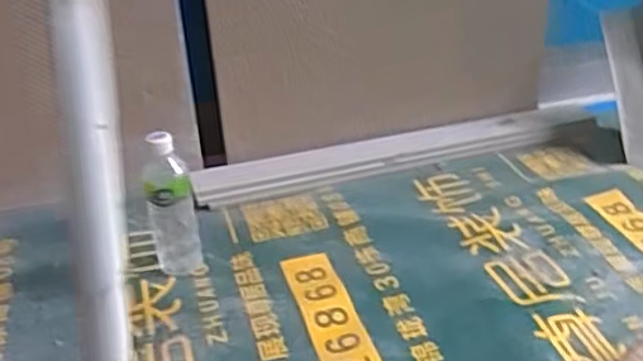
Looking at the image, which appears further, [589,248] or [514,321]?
[589,248]

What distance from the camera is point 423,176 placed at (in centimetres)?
121.7

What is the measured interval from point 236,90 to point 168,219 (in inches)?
18.47

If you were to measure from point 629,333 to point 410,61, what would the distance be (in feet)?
2.29

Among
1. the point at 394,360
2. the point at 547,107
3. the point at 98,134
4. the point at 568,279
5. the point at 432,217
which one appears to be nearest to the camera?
the point at 98,134

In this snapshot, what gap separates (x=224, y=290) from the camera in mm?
993

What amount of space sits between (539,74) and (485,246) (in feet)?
1.67

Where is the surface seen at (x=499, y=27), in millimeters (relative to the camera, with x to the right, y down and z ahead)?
(332, -286, 1350)

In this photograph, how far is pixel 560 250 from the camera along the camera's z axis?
1007mm

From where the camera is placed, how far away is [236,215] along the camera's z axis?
1.14m

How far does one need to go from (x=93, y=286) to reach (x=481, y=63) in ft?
3.82

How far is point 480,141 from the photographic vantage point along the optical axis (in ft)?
4.18

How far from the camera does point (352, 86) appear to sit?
4.644 ft

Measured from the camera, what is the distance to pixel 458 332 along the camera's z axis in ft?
2.89

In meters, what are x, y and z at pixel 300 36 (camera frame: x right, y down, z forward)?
(-0.037, -0.263, 1.341)

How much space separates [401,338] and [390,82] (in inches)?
26.11

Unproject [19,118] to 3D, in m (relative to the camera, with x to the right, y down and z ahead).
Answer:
(-0.445, -0.092, 1.113)

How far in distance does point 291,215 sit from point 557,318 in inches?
16.81

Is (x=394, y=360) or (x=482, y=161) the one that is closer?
(x=394, y=360)

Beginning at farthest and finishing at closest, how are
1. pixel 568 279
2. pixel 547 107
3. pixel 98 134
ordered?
pixel 547 107 → pixel 568 279 → pixel 98 134

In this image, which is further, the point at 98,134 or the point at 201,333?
the point at 201,333

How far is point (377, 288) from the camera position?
96.1 cm

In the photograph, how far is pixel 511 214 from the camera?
109.6 cm
